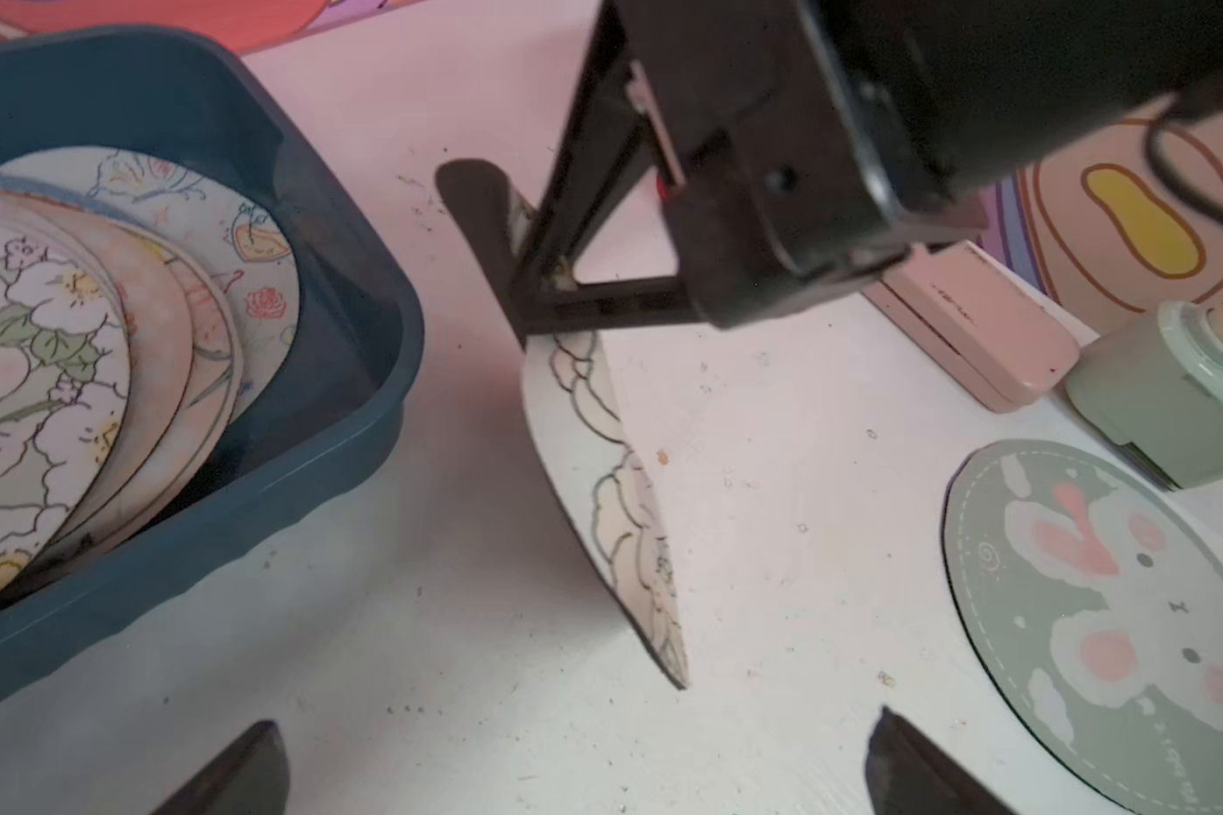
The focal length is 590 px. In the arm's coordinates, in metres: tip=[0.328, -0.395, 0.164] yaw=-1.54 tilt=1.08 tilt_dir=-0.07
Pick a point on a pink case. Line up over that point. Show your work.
Pink case: pixel (967, 315)
Spot straight below the gripper: (493, 806)
Gap right in the image: about 0.257 m
Gap up in the image: about 0.231 m
Image right, in the arm's axes = (cos(yaw), sin(yaw)) = (cos(-1.54), sin(-1.54)) = (0.031, -1.000)
Image up, in the arm's axes = (-sin(yaw), cos(yaw)) = (1.000, 0.031)
Move = gap right * image right + gap up * image up = 0.257 * (0.031, -1.000) + 0.231 * (1.000, 0.031) = (0.239, -0.250) m
Target = tip + move = (0.328, -0.395) + (0.239, -0.250) = (0.567, -0.645) m
Distance to move = sqrt(0.239^2 + (-0.250)^2) = 0.346 m
Lined up already (within 0.02 m)? 0.346 >= 0.02, so no
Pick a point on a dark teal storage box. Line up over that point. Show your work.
Dark teal storage box: pixel (143, 88)
Spot straight below the gripper: (493, 806)
Gap right in the image: about -0.203 m
Gap up in the image: about 0.287 m
Image right, in the arm's axes = (cos(yaw), sin(yaw)) = (cos(-1.54), sin(-1.54)) = (0.031, -1.000)
Image up, in the arm's axes = (-sin(yaw), cos(yaw)) = (1.000, 0.031)
Move = gap right * image right + gap up * image up = -0.203 * (0.031, -1.000) + 0.287 * (1.000, 0.031) = (0.281, 0.212) m
Target = tip + move = (0.328, -0.395) + (0.281, 0.212) = (0.609, -0.183) m
Distance to move = sqrt(0.281^2 + 0.212^2) = 0.352 m
Lined up already (within 0.02 m)? 0.352 >= 0.02, so no
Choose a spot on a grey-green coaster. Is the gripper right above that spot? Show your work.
Grey-green coaster: pixel (1113, 629)
Spot straight below the gripper: (493, 806)
Gap right in the image: about 0.300 m
Gap up in the image: about 0.072 m
Image right, in the arm's axes = (cos(yaw), sin(yaw)) = (cos(-1.54), sin(-1.54)) = (0.031, -1.000)
Image up, in the arm's axes = (-sin(yaw), cos(yaw)) = (1.000, 0.031)
Move = gap right * image right + gap up * image up = 0.300 * (0.031, -1.000) + 0.072 * (1.000, 0.031) = (0.081, -0.298) m
Target = tip + move = (0.328, -0.395) + (0.081, -0.298) = (0.409, -0.693) m
Distance to move = sqrt(0.081^2 + (-0.298)^2) = 0.309 m
Lined up (within 0.02 m)? 0.309 >= 0.02, so no
